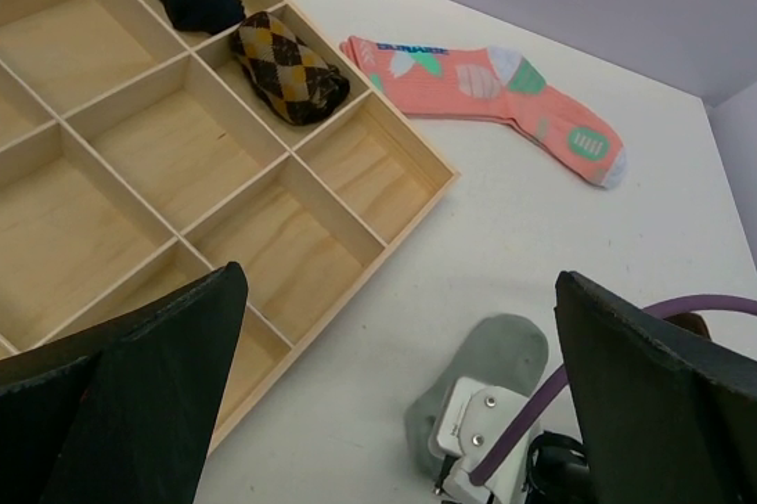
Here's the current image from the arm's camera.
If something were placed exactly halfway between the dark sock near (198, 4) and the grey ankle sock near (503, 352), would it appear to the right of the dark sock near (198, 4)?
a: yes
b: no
a
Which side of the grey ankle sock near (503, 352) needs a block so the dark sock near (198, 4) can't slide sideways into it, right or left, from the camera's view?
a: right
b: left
b
